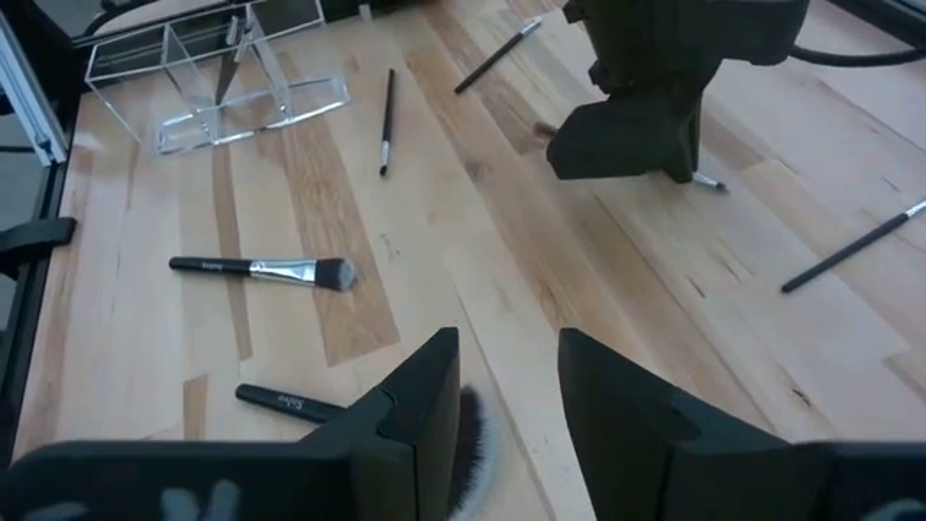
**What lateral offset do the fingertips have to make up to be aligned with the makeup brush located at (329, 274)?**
3.9 in to the left

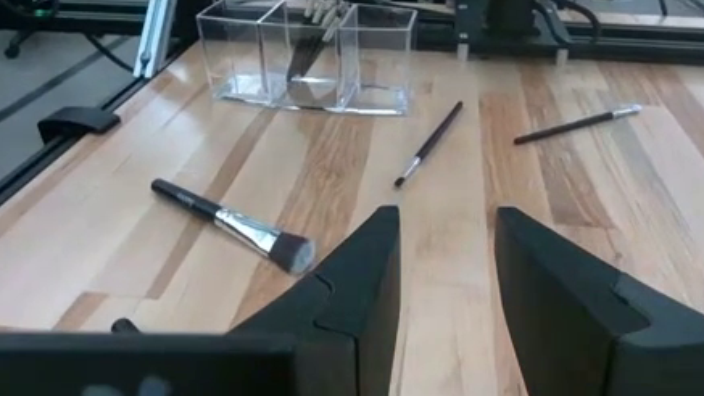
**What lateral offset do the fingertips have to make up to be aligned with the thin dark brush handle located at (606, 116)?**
6.7 in to the right

